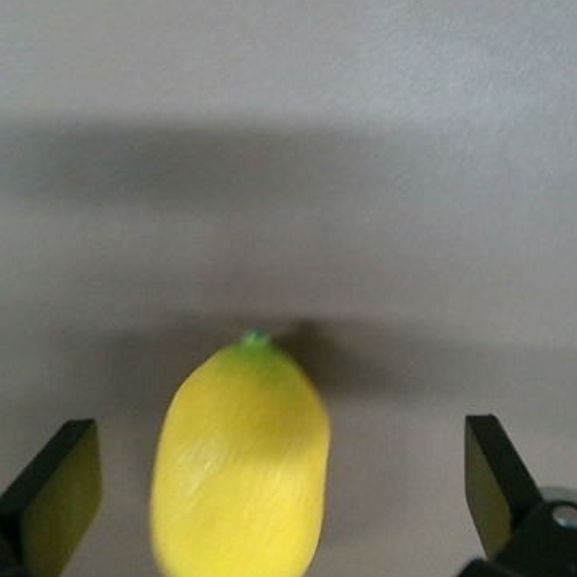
Input: Looking at the image, is the lemon located at column 236, row 503 situated on the gripper's left or right? Reply in plain English.
Output: The answer is left.
Input: Determine the axial distance between the fingertips and the lemon located at column 236, row 503. In inches, please. Reply in plain English.
Output: Around 0.8 inches forward.
